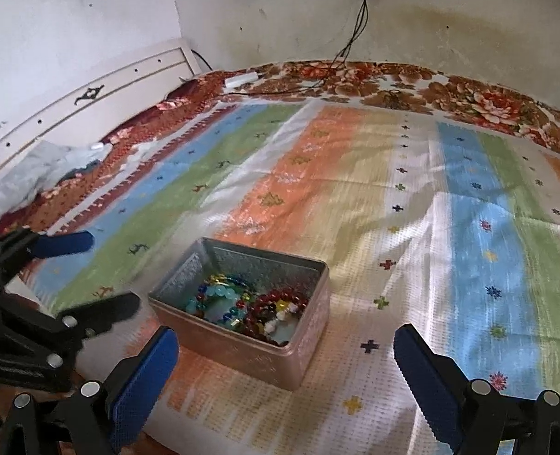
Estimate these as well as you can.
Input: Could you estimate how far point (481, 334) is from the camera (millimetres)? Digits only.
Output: 219
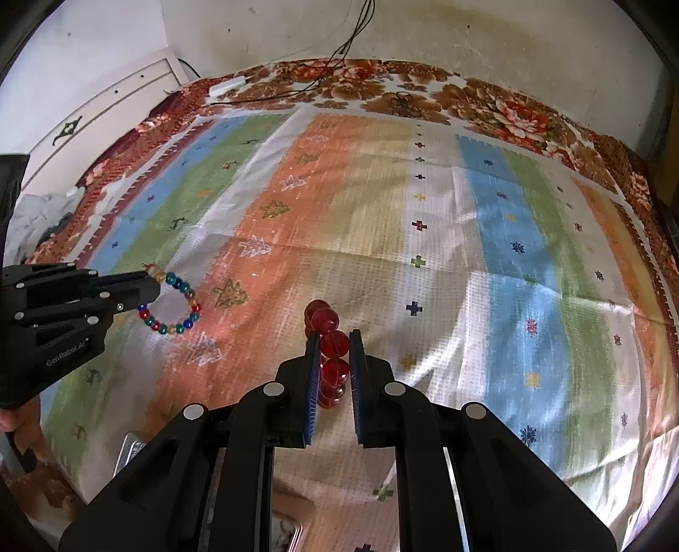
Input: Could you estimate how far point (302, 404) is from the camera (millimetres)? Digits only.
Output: 74
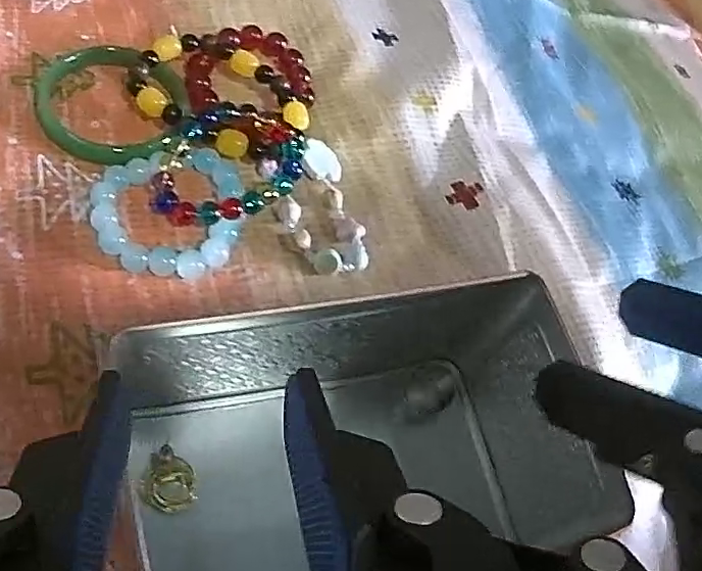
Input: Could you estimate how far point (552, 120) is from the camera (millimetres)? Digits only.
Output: 379
